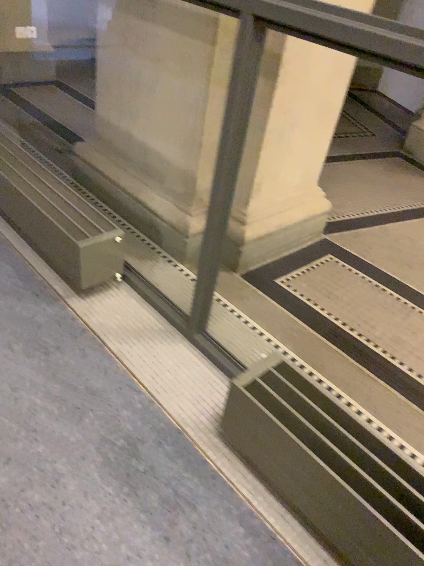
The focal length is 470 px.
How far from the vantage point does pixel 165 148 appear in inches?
87.5

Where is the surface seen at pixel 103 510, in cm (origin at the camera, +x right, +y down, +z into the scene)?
(-28, 62, 124)

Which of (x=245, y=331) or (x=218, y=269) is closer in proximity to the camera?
(x=218, y=269)

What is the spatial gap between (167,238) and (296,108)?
2.76 feet

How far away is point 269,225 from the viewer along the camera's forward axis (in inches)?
88.8

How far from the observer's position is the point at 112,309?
189 centimetres

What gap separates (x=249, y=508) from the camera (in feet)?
4.27

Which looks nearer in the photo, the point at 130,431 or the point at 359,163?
the point at 130,431

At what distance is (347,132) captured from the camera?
4211 mm

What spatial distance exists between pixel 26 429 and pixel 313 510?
85 centimetres

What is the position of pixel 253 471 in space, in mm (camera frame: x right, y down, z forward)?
(128, 579, 1399)

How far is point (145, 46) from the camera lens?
81.5 inches

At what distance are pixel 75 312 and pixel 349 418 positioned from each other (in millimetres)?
1100

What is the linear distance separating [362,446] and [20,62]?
13.4 ft

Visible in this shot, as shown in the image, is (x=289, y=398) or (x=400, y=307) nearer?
(x=289, y=398)

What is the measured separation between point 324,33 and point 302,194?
137cm

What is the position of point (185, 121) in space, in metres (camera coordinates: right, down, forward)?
(-0.11, -0.69, 2.08)

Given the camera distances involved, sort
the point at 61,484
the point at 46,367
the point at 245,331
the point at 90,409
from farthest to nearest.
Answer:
the point at 245,331 > the point at 46,367 > the point at 90,409 > the point at 61,484

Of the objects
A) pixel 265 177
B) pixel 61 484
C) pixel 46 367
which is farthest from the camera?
pixel 265 177

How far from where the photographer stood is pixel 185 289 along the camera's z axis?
2.08 meters

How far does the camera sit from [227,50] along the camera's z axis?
180 cm

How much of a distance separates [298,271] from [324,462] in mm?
1280

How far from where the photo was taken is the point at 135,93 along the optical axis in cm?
221
